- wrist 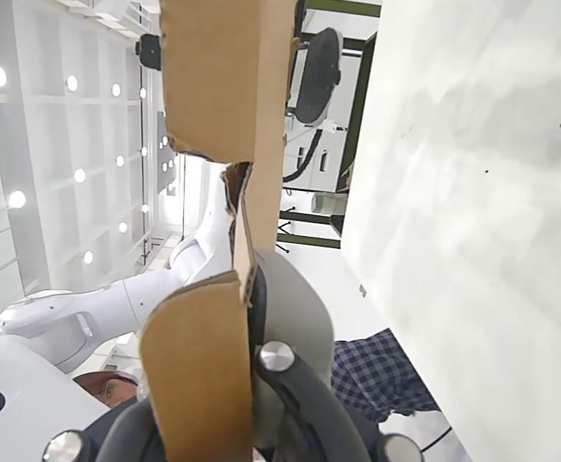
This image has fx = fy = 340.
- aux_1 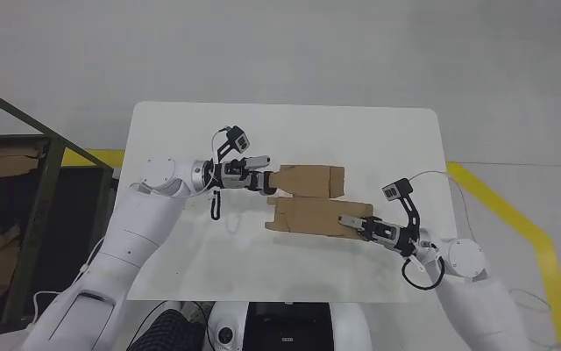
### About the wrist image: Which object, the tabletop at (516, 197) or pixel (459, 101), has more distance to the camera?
pixel (459, 101)

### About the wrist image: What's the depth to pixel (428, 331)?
The camera is 0.380 m from pixel (428, 331).

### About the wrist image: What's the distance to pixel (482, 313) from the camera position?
That's 0.294 m.

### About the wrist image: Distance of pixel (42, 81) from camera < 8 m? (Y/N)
Y.

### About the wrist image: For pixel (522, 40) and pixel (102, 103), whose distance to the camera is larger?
Pixel (102, 103) lies farther out.

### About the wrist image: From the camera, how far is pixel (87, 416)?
Looks like 0.336 m.

